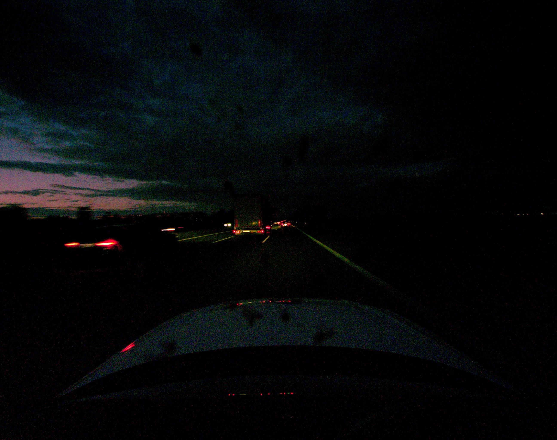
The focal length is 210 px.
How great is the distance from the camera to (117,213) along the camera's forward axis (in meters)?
42.5

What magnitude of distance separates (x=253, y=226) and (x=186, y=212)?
2418 inches

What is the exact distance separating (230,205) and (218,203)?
1048 mm

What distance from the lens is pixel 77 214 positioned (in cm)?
3189

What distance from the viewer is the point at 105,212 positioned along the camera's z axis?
40.1m

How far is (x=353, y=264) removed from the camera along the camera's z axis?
7.04 m

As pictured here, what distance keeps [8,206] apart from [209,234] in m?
25.4

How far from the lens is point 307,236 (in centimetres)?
1940

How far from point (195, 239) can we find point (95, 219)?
108 feet

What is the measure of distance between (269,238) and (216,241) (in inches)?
179

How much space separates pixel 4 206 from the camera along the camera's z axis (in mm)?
25590

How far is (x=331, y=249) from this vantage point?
34.6 ft

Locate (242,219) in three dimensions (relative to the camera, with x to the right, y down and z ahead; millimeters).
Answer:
(-3335, 98, 17617)

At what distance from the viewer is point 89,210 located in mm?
31977

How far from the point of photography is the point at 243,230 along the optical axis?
17727 millimetres

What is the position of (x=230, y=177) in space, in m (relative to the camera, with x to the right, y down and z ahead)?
(-4.33, -3.38, 17.26)

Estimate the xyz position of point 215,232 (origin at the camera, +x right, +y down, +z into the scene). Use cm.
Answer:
(-896, 179, 2787)
